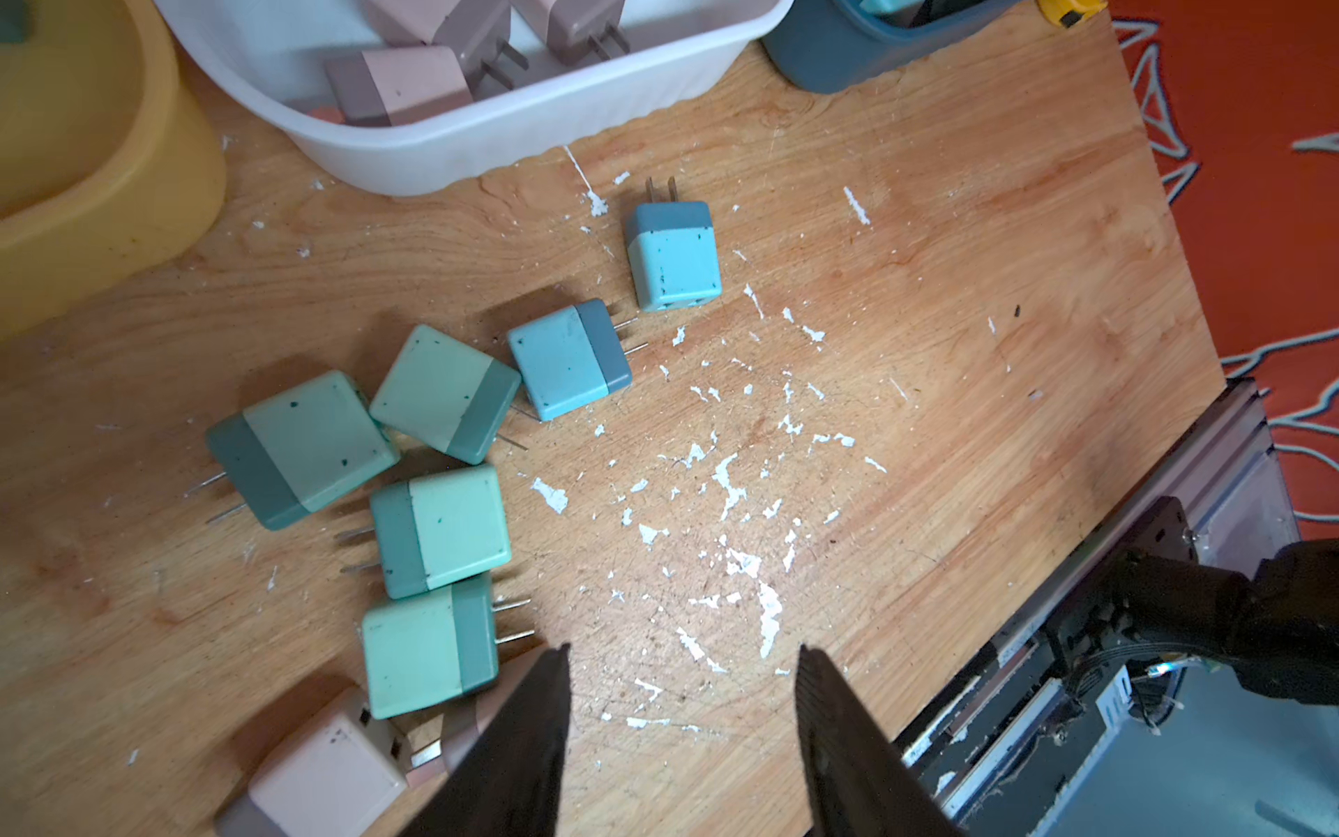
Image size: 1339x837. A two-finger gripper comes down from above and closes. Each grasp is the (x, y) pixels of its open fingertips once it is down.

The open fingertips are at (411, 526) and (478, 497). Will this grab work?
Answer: No

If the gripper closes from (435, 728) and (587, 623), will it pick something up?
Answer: No

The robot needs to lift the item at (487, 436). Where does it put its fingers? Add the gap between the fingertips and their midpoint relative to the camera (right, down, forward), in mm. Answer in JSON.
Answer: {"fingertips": [[271, 545], [513, 484]], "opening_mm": 90, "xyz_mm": [-115, 42, 198]}

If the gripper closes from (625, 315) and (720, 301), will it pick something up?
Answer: Yes

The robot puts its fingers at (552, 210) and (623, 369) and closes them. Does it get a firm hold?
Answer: No

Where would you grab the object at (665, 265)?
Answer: [[635, 188], [690, 341]]

